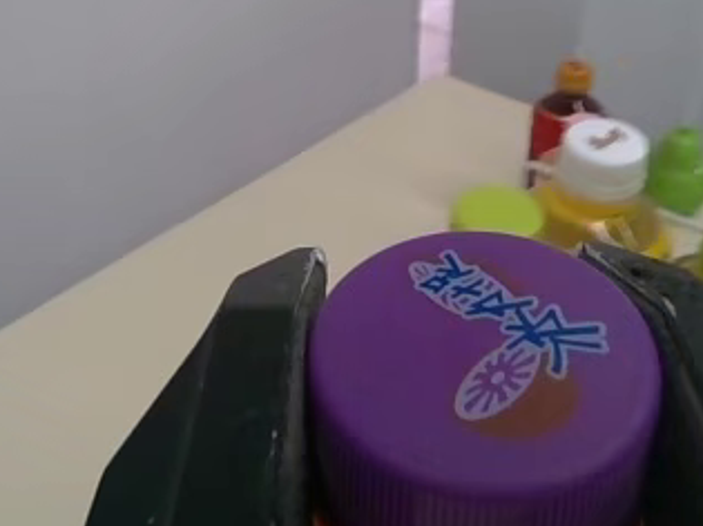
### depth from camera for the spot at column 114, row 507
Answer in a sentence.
From the viewpoint of this photo, the spot at column 114, row 507 is 6.4 cm away.

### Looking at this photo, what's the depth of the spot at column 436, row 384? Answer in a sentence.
The spot at column 436, row 384 has a depth from the camera of 7.3 cm.

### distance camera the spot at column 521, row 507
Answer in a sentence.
Relative to the camera, the spot at column 521, row 507 sits at a depth of 6.6 cm.

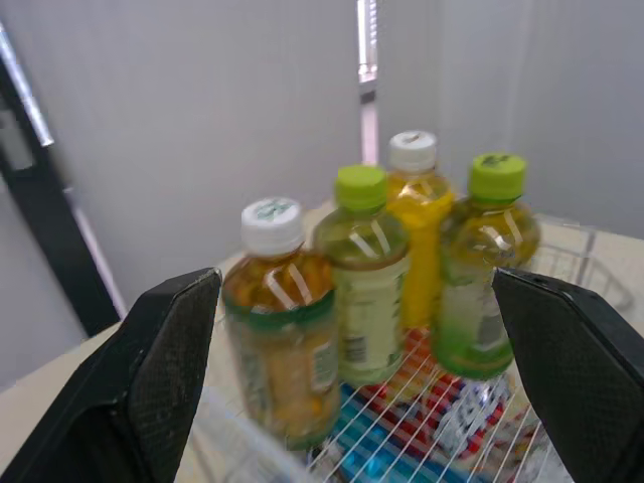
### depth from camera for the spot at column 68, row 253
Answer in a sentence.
From the viewpoint of this photo, the spot at column 68, row 253 is 62.2 cm away.

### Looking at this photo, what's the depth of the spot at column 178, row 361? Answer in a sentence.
The spot at column 178, row 361 has a depth from the camera of 7.2 cm.

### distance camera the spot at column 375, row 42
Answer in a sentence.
Relative to the camera, the spot at column 375, row 42 sits at a depth of 99.0 cm.

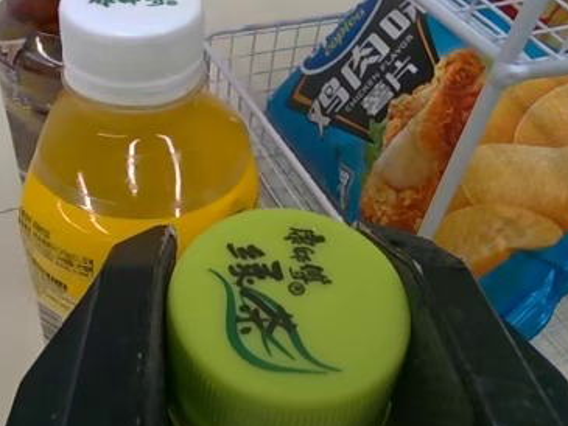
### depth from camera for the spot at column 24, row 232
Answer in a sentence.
From the viewpoint of this photo, the spot at column 24, row 232 is 13.7 cm away.

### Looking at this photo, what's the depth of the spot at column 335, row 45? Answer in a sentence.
The spot at column 335, row 45 has a depth from the camera of 28.6 cm.

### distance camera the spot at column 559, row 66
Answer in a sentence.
Relative to the camera, the spot at column 559, row 66 sits at a depth of 11.8 cm.

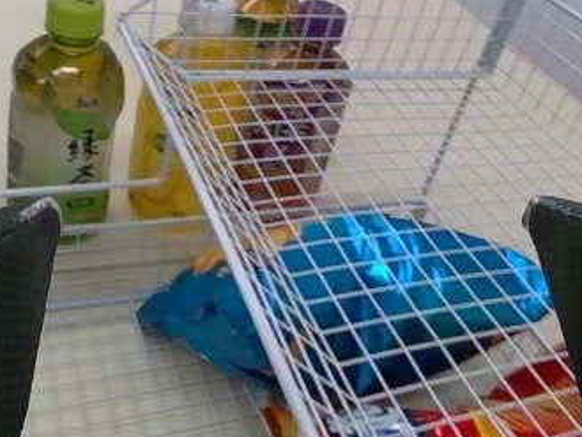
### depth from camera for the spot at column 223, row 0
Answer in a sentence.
From the viewpoint of this photo, the spot at column 223, row 0 is 37.4 cm away.

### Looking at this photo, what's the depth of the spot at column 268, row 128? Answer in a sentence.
The spot at column 268, row 128 has a depth from the camera of 40.5 cm.

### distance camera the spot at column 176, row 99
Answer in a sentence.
Relative to the camera, the spot at column 176, row 99 sits at a depth of 26.6 cm.

